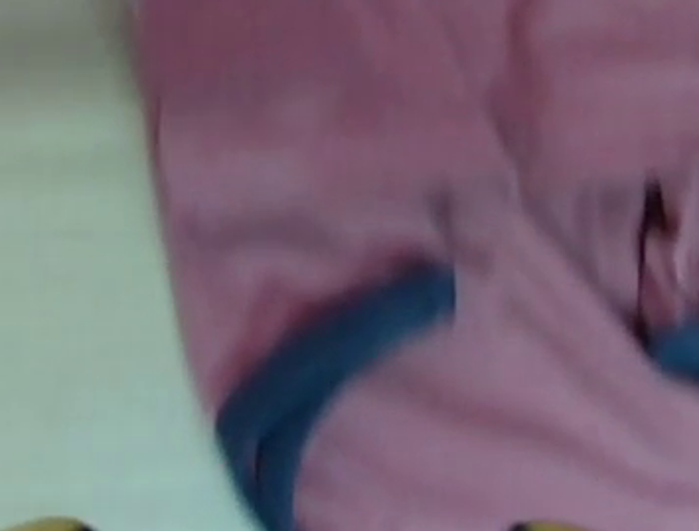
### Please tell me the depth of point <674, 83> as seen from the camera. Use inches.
11.8 in.

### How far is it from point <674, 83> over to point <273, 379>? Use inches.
7.4 in.

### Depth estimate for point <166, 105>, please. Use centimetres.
26.1 cm.

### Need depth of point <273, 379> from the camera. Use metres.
0.259 m.

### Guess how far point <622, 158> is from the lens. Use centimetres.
29.3 cm.

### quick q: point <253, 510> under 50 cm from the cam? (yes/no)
Yes.

